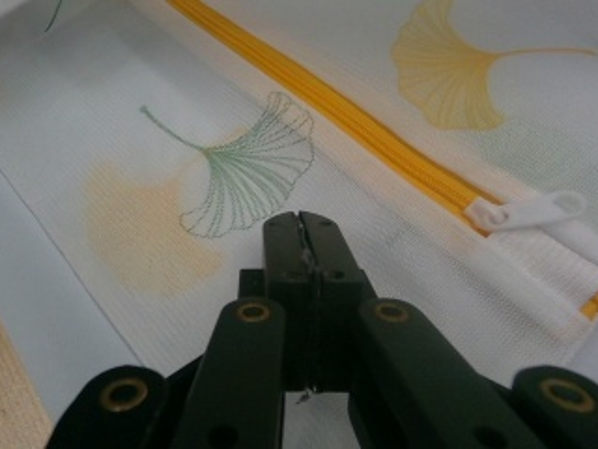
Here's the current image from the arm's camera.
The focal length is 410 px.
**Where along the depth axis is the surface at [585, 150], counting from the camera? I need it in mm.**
Roughly 119 mm

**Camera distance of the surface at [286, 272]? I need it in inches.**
Roughly 3.1 in

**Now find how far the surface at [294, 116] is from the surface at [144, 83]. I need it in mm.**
Roughly 57 mm

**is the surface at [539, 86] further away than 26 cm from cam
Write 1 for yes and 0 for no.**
0

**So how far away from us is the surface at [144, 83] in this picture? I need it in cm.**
Roughly 14.1 cm

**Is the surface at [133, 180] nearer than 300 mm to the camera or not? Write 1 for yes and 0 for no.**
1

